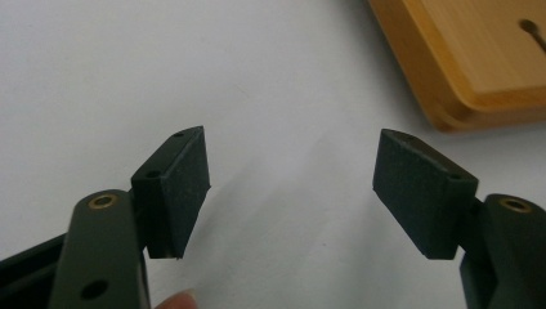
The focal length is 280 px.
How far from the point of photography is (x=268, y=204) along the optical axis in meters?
0.122

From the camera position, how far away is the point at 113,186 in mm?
122

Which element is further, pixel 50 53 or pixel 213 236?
pixel 50 53

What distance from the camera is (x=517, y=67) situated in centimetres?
14.0

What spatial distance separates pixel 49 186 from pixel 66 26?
0.111m

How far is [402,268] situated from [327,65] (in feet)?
0.376

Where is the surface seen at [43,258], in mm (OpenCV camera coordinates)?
(-49, 22, 59)

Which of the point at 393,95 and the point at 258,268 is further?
the point at 393,95

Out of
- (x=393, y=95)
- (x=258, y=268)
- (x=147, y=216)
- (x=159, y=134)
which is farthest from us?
(x=393, y=95)

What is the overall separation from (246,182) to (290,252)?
3.6cm

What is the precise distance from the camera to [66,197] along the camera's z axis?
0.119 m

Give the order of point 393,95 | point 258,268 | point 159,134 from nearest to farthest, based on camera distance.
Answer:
point 258,268 < point 159,134 < point 393,95

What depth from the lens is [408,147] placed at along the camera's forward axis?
3.42 inches

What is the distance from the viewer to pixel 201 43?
17.0 cm

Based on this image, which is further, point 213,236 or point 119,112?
point 119,112

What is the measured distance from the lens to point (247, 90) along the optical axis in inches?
6.04

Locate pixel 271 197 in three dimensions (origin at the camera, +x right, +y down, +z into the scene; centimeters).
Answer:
(0.0, 1.9, 12.4)

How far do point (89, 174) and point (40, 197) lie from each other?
20 mm

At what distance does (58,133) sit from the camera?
0.134 meters

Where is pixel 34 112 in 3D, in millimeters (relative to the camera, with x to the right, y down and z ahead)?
(-120, -21, 139)

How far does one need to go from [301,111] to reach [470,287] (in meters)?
0.104

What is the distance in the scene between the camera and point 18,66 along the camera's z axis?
0.154 meters

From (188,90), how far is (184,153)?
82 mm
